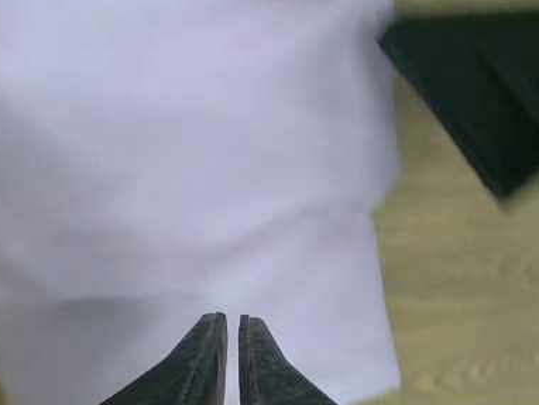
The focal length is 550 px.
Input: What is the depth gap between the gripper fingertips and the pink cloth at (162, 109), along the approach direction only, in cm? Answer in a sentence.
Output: The remaining forward travel before the fingers are even with the pink cloth at (162, 109) is 7.7 cm.
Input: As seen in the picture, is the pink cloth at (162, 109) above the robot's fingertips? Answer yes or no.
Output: Yes.
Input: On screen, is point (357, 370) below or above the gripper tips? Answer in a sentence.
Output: Point (357, 370) appears below the gripper tips in the image.
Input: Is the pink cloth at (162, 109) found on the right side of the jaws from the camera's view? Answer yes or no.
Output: no
